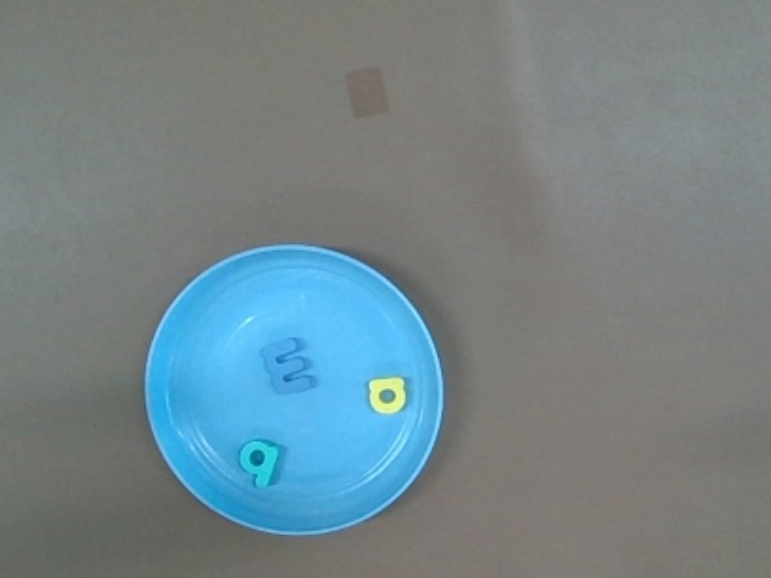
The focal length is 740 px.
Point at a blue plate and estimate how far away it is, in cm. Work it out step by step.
Position in the image: (294, 378)
Endpoints: (146, 389), (442, 389)
Apparent span = 442 − 146 = 296 px
Physical span ≈ 19.8 cm
Distance from the camera = focal length × physical span / apparent span = 740 × 19.8 / 296 = 49.5 cm
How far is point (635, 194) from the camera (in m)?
0.501
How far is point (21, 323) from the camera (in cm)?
50.3
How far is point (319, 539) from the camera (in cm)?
53.3
